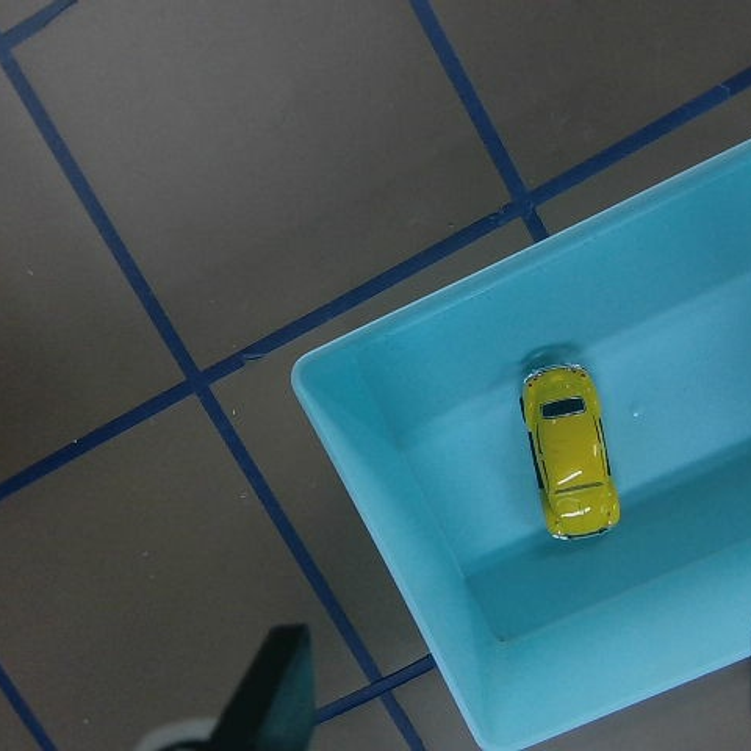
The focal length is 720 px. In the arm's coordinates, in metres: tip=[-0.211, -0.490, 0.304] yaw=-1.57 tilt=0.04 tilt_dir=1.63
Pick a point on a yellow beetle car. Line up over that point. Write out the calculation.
Yellow beetle car: at (559, 406)
Spot straight below the gripper: (512, 420)
Error right in the image ≈ 0.027 m
Error up in the image ≈ 0.014 m
Image right, in the arm's axes = (cos(yaw), sin(yaw)) = (cos(-1.57), sin(-1.57)) = (0.001, -1.000)
Image up, in the arm's axes = (-sin(yaw), cos(yaw)) = (1.000, 0.001)
Move = error right * image right + error up * image up = 0.027 * (0.001, -1.000) + 0.014 * (1.000, 0.001) = (0.014, -0.027) m
New position = tip + move = (-0.211, -0.490) + (0.014, -0.027) = (-0.197, -0.517) m
Distance to move = sqrt(0.014^2 + (-0.027)^2) = 0.030 m
Already lined up (within 0.02 m)? 0.030 >= 0.02, so no
